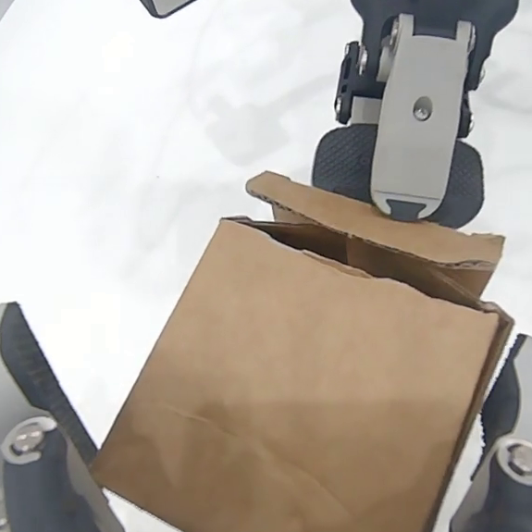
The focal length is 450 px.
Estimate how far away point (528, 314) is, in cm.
19.7
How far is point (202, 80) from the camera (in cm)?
28.1
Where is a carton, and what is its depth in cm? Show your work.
Location: (298, 415)
Edge pixels: (178, 301), (460, 449)
Span in pixels = √((460 - 178)² + (449 - 301)²) = 318 px
Real span ≈ 8.2 cm
Depth = focal length × real span / span in pixels = 450 × 8.2 / 318 = 11.6 cm
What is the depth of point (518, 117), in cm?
24.3
